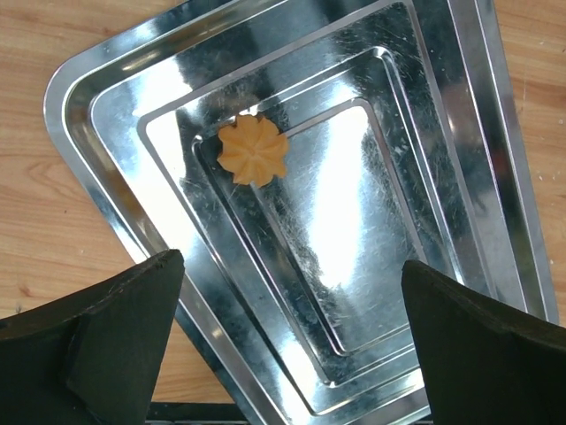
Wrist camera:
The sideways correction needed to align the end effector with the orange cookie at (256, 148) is 2 cm left.
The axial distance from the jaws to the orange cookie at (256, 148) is 10 cm.
